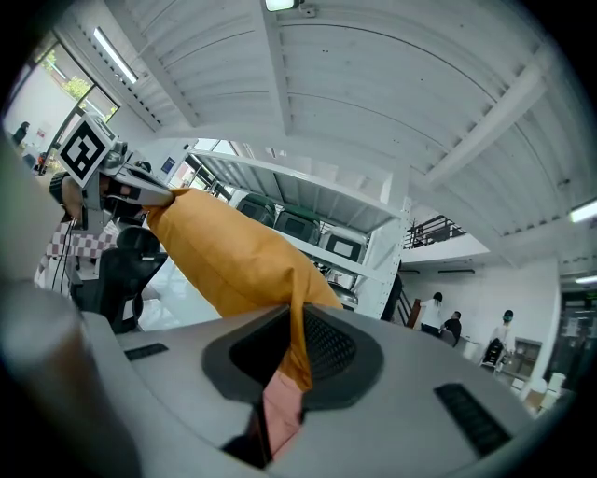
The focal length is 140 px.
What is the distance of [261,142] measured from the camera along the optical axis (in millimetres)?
1686

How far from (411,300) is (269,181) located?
4.848 metres

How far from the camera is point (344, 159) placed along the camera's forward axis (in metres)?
1.522

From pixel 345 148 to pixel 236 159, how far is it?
1.279 m

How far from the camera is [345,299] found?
2.833 ft

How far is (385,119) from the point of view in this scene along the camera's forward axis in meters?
1.030

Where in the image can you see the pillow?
[224,256]

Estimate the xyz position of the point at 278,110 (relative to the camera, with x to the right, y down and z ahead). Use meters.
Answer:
(-0.234, -1.403, 1.256)

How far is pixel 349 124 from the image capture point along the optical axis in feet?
4.238

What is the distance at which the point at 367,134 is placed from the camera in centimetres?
131.7

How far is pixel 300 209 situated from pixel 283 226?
0.168m

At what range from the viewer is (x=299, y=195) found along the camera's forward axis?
1201mm

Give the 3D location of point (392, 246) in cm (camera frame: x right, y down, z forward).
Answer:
(60.4, 6.6, 81.7)

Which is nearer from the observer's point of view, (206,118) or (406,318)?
(206,118)

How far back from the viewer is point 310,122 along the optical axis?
1466 mm

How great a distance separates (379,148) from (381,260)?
138.2cm

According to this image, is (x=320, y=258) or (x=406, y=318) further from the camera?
(x=406, y=318)

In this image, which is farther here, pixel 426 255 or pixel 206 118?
pixel 426 255
